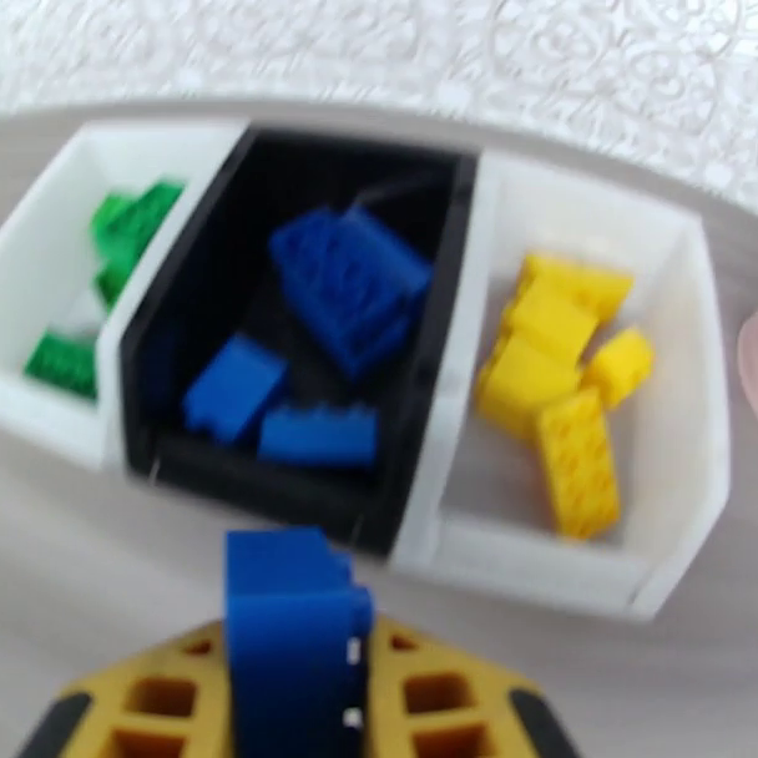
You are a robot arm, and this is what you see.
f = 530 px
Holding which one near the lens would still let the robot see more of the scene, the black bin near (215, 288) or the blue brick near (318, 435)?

the blue brick

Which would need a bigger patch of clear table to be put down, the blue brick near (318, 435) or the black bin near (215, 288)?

the black bin

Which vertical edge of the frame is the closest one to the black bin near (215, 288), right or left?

left

